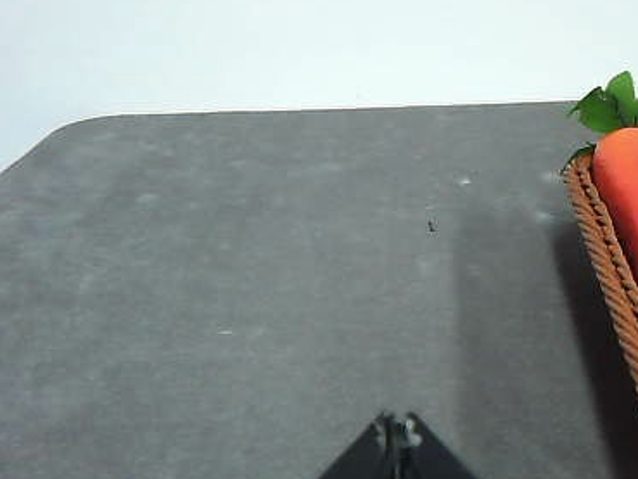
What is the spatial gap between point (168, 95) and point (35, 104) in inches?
5.25

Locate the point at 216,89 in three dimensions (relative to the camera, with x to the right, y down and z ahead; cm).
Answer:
(-9.9, -14.8, 79.8)

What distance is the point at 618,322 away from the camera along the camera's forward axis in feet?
0.943

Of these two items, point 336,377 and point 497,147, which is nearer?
point 336,377

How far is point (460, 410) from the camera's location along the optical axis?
1.122ft

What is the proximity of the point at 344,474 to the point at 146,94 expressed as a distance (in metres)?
0.745

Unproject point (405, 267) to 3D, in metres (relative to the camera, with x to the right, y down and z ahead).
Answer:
(0.052, 0.017, 0.469)

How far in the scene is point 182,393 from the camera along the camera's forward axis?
373mm

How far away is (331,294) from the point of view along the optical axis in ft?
1.469

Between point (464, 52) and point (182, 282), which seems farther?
point (464, 52)

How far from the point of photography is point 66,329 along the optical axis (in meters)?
0.437

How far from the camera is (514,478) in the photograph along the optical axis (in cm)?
30.1

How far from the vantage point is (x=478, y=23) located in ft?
2.444

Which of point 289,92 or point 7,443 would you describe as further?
point 289,92

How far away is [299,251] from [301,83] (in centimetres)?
32.9

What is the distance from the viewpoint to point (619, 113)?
1.517 ft

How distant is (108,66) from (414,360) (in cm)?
53.7

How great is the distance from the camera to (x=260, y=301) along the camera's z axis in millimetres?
446

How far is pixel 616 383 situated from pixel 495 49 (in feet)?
1.565

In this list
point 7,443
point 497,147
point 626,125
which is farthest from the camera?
point 497,147

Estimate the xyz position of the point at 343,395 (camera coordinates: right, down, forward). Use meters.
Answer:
(0.011, 0.072, 0.361)

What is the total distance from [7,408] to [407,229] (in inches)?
10.26

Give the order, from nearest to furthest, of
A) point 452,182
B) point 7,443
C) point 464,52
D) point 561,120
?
1. point 7,443
2. point 452,182
3. point 561,120
4. point 464,52
